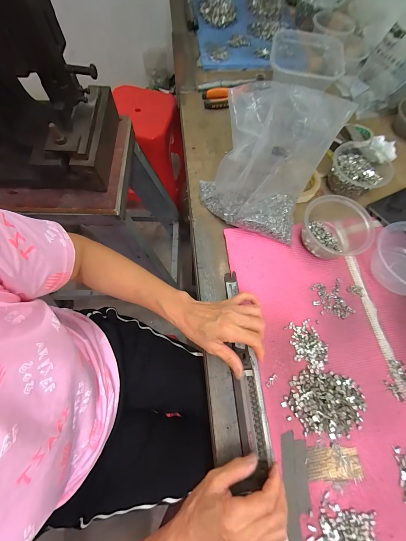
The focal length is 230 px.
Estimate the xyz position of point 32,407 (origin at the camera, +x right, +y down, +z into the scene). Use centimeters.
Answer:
(-17.0, 13.6, 22.9)

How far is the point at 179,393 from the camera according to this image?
1.725 ft

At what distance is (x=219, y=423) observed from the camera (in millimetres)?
339

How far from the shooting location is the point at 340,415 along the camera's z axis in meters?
0.33

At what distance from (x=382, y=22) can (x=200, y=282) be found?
2.906 feet

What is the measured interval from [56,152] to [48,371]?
0.40 metres

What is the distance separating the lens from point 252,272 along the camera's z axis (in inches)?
16.29

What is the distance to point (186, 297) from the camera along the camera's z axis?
0.36m

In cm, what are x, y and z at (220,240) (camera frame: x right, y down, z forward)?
(3.4, -6.0, 45.4)

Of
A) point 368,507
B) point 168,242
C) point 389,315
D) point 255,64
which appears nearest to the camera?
point 368,507

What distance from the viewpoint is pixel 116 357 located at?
0.47 meters

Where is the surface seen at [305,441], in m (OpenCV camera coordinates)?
(0.144, 0.242, 0.325)

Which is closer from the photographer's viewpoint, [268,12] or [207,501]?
[207,501]

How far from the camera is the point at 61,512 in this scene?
0.39 m

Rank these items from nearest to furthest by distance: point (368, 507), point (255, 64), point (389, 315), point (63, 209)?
1. point (368, 507)
2. point (389, 315)
3. point (63, 209)
4. point (255, 64)

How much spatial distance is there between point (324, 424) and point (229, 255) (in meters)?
0.29

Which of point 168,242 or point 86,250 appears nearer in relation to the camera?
point 86,250

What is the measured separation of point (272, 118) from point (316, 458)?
47.6 centimetres

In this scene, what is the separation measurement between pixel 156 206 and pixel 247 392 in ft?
2.50

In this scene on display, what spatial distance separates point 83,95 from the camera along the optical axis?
0.43 metres

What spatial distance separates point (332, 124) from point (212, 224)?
0.24m

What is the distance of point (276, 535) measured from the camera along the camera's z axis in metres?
0.26
